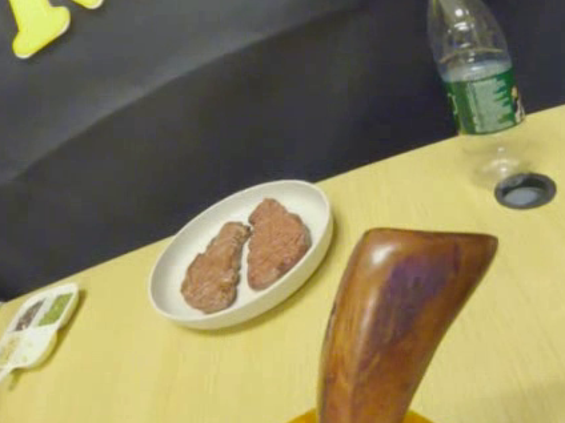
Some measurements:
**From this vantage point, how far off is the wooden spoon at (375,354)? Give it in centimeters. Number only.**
8.0

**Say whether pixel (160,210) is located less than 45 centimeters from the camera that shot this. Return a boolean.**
False

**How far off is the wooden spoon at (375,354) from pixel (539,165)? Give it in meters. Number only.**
0.375

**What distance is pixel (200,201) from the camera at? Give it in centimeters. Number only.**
67.0

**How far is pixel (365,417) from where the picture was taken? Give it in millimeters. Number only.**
81

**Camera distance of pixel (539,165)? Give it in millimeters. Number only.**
361

